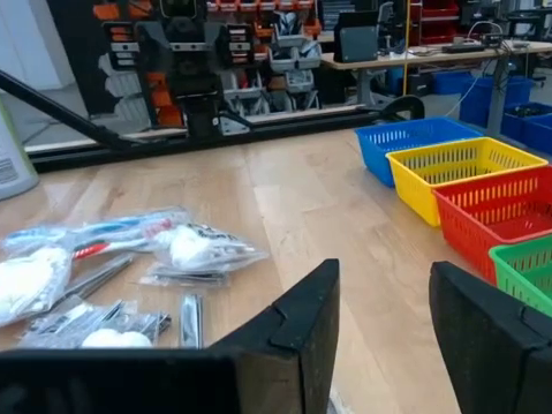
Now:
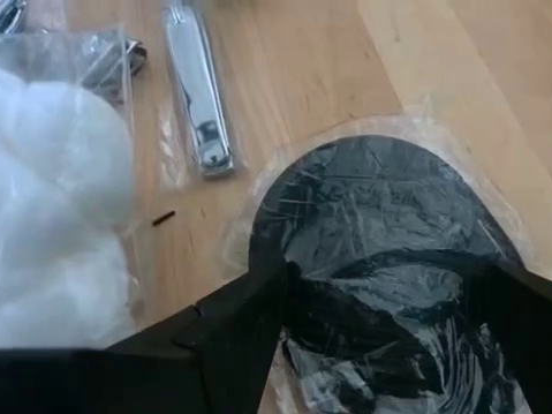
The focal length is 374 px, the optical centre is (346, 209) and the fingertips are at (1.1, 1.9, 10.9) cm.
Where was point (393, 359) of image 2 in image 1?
out of view
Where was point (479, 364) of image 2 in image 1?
out of view
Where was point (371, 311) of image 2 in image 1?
out of view
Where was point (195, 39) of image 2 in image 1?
[193, 311]
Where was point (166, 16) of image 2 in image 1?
[182, 303]
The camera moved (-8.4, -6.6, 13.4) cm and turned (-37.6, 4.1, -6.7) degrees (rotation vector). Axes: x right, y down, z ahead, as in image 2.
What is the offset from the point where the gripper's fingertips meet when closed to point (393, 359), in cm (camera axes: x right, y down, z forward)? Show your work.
In image 1: out of view, so can't triangulate
Depth by eye ≈ 10.0 cm
Right of the camera = (x − centre x) × depth ÷ focal length = (393 − 346) × 10.0 ÷ 374 = 1.3 cm
Down from the camera = (y − centre y) × depth ÷ focal length = (359 − 209) × 10.0 ÷ 374 = 4.0 cm
Offset = (right, down, depth) − fingertips = (1.3, 4.0, 10.0) − (1.1, 1.9, 10.9) = (0.2, 2.1, -0.9) cm
Between the fingers? maybe
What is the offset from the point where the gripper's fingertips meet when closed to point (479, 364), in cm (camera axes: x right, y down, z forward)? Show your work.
In image 1: out of view, so can't triangulate
Depth by eye ≈ 10.2 cm
Right of the camera = (x − centre x) × depth ÷ focal length = (479 − 346) × 10.2 ÷ 374 = 3.6 cm
Down from the camera = (y − centre y) × depth ÷ focal length = (364 − 209) × 10.2 ÷ 374 = 4.2 cm
Offset = (right, down, depth) − fingertips = (3.6, 4.2, 10.2) − (1.1, 1.9, 10.9) = (2.5, 2.3, -0.7) cm
Between the fingers? no
